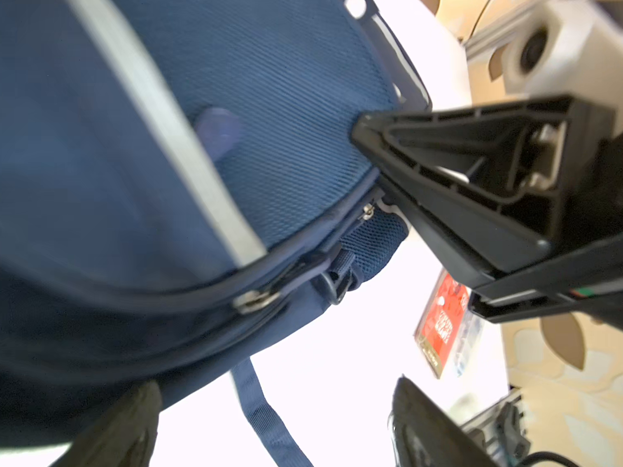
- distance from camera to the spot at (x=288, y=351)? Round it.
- The distance from the camera to the spot at (x=288, y=351) is 25 cm.
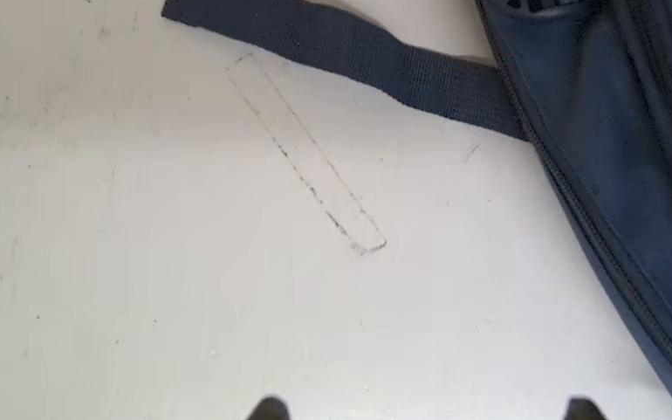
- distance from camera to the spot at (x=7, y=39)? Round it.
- The distance from the camera to the spot at (x=7, y=39) is 24 cm.
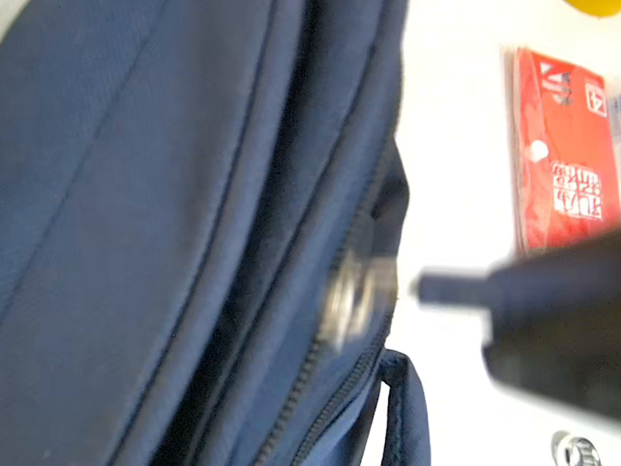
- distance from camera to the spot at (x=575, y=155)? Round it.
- The distance from the camera to the spot at (x=575, y=155) is 37 cm.
